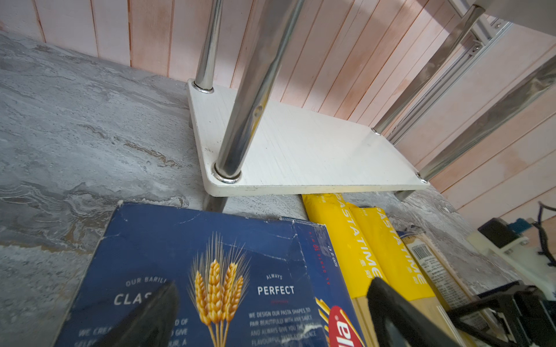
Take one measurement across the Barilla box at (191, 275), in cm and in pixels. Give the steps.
Physical size ≈ 20.0 cm
Opposite edges: (85, 275), (341, 275)
Size in pixels = 341 − 85 = 256 px
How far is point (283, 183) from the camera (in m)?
0.21
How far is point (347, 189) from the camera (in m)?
0.27
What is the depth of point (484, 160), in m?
0.57
